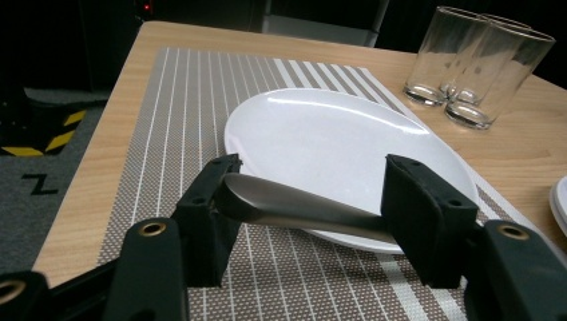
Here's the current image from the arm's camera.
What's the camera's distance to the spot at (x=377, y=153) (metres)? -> The depth is 0.336 m.
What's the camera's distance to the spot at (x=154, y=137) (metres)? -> The depth is 0.264 m.
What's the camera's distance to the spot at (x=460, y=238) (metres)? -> The depth is 0.075 m.
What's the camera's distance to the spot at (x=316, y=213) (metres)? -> The depth is 0.094 m.
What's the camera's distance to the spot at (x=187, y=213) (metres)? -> The depth is 0.074 m.
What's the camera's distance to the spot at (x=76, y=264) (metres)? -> The depth is 0.141 m.
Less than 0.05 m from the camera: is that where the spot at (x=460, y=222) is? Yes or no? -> No
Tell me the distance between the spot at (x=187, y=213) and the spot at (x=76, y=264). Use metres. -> I'd say 0.109 m.
